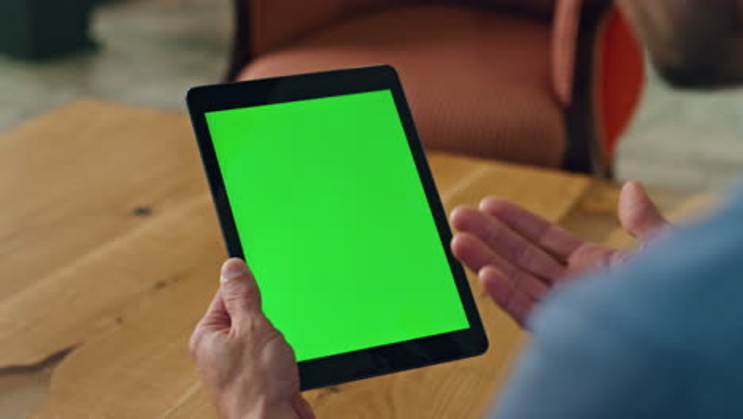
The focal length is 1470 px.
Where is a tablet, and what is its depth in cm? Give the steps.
Location: (337, 222)
Edges: (257, 80), (419, 365)
Span in the image = √((419 − 257)² + (365 − 80)²) = 328 px
Actual span ≈ 24.8 cm
Distance = focal length × actual span ÷ span in the image = 1470 × 24.8 ÷ 328 = 111.1 cm
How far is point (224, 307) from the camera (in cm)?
101.9
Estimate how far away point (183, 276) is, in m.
1.26
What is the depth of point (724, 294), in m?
0.61
